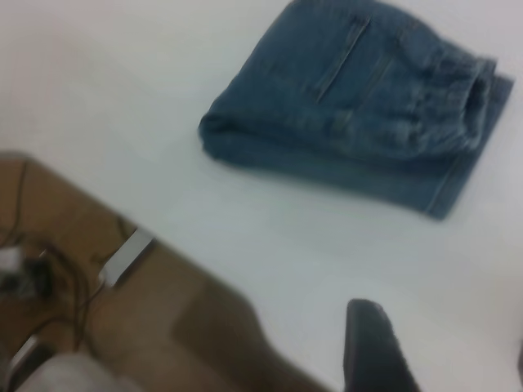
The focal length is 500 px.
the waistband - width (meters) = 0.060
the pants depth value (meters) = 0.503
